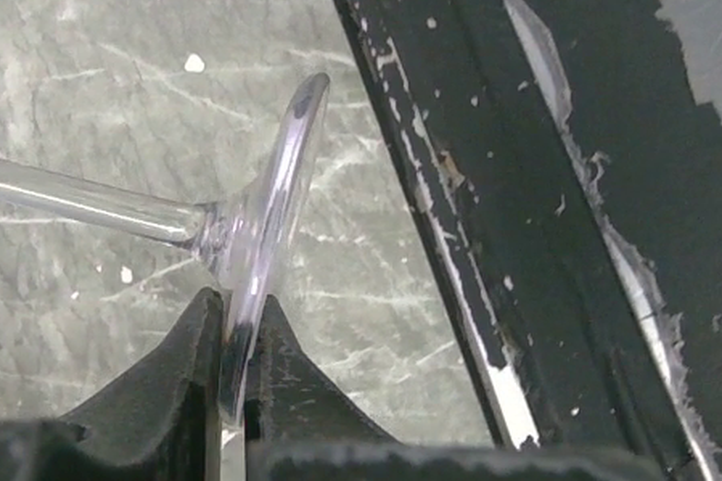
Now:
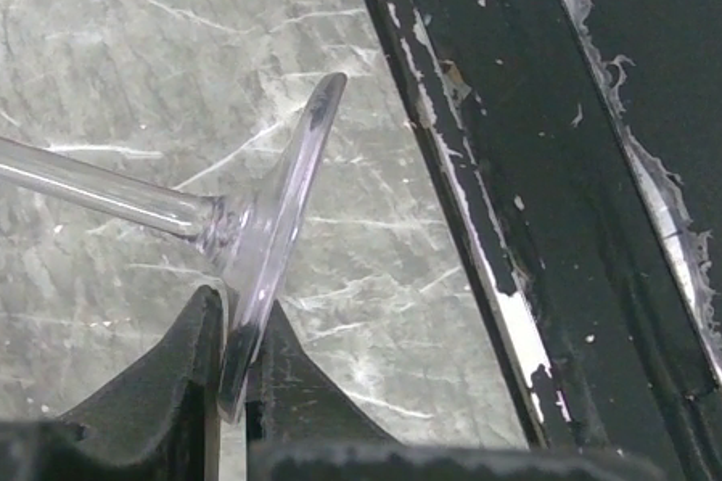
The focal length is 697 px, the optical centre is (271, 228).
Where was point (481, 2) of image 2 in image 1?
[474, 101]
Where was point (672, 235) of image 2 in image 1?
[648, 317]
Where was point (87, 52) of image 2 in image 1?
[110, 131]
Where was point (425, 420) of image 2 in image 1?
out of view
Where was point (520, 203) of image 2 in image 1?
[509, 283]
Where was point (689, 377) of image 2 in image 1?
[666, 449]
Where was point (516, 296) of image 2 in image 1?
[506, 370]
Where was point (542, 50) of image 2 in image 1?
[528, 146]
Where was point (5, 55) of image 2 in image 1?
[32, 132]
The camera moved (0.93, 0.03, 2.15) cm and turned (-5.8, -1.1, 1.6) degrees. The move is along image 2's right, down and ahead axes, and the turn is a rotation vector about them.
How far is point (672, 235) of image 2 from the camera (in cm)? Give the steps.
Match in image 1: (648, 317)
Lens distortion: small
With the camera's turn undone = (648, 317) rotated by (5.8, 1.1, -1.6) degrees = (664, 236)
Shift in x = 664 - 672 = -8 px, too small to triangulate
Estimated depth: about 23.6 cm
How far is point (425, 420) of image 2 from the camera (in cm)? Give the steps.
Match in image 1: out of view, so can't triangulate
Estimated depth: about 26.0 cm
